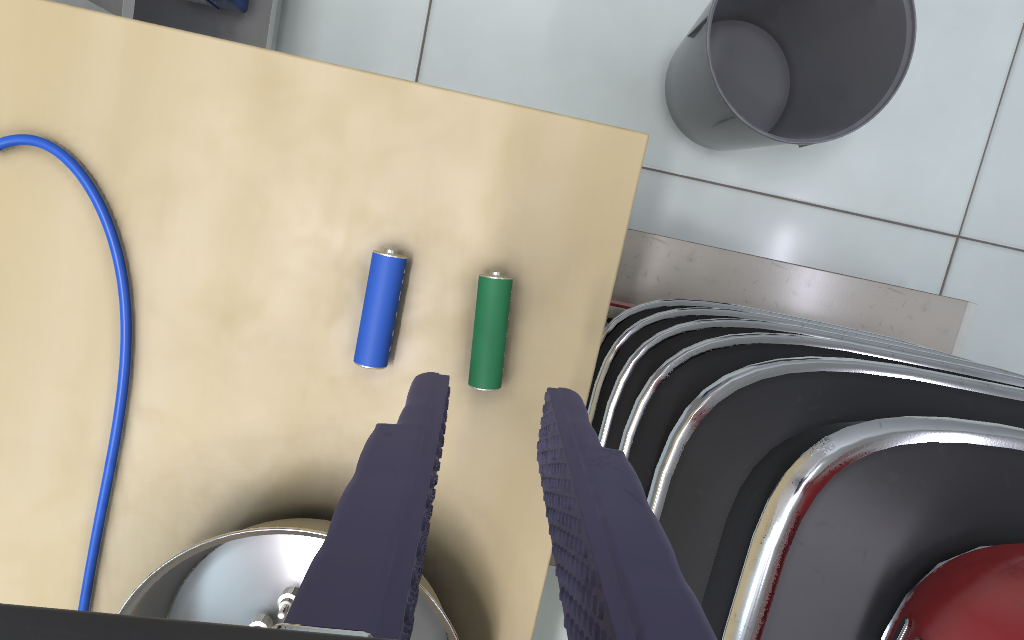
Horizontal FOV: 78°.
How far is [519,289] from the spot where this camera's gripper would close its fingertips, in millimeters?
84

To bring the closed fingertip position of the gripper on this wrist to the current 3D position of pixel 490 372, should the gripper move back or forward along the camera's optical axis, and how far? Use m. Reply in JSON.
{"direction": "forward", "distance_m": 0.062}

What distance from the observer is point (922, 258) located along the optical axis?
3.406ft

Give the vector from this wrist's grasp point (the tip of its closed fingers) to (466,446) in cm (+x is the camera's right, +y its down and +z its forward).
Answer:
(-1.5, 2.6, 8.1)

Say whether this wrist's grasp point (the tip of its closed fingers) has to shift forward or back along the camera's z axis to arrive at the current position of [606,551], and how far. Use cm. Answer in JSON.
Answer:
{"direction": "back", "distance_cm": 9.0}

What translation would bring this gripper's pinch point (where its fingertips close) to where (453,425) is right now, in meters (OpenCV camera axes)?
(-0.020, 0.016, 0.079)

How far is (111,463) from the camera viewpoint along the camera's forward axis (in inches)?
11.03

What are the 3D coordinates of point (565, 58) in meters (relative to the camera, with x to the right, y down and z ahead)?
(0.082, -0.402, 0.979)

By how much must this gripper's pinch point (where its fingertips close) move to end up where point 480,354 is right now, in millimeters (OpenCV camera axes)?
(-7, -16, 61)

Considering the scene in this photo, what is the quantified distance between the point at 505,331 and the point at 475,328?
1.3 cm

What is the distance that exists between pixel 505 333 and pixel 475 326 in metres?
0.013

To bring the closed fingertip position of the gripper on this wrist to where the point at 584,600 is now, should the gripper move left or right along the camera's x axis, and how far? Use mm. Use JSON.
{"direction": "right", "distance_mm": 19}

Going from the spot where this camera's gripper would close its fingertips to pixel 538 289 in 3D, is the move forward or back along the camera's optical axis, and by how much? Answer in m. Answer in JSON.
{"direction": "forward", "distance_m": 0.071}

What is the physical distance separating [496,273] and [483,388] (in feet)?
0.160

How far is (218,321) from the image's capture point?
0.905 feet

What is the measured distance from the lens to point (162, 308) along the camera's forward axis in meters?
0.274

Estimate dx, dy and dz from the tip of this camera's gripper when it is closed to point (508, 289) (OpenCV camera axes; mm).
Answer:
(4, -44, 59)

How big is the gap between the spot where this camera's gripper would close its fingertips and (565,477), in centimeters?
5.8

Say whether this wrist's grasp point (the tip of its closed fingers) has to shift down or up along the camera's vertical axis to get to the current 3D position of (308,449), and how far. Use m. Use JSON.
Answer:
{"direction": "down", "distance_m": 0.027}

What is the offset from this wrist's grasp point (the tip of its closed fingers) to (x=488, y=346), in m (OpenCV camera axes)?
(-0.004, -0.020, 0.060)
